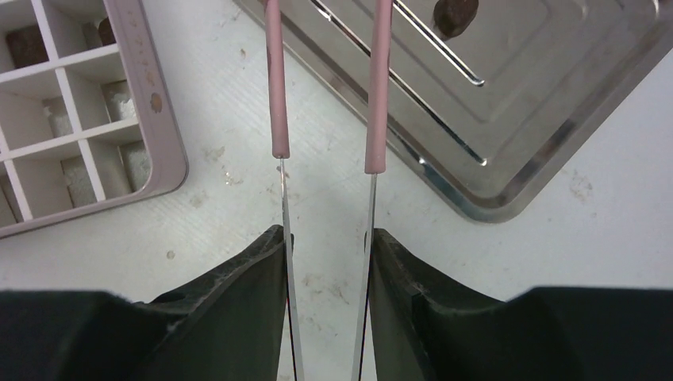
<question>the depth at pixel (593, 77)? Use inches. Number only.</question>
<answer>11.1</answer>
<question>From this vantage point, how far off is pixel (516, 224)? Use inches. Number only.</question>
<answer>11.2</answer>
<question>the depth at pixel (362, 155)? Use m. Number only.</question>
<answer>0.275</answer>
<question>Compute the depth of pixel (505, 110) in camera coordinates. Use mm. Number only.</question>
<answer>279</answer>
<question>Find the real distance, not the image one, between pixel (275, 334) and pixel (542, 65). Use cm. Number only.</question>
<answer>29.3</answer>
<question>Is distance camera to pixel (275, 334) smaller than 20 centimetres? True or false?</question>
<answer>True.</answer>
